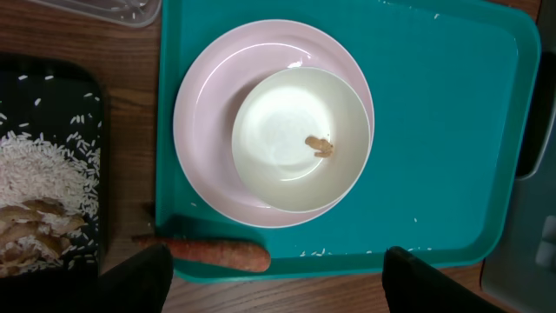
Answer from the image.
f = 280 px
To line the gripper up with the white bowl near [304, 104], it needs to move 2.5 cm to the right.
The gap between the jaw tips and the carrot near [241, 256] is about 17.6 cm.
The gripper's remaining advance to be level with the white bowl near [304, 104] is 19.1 cm.
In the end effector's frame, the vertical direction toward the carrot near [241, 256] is down.
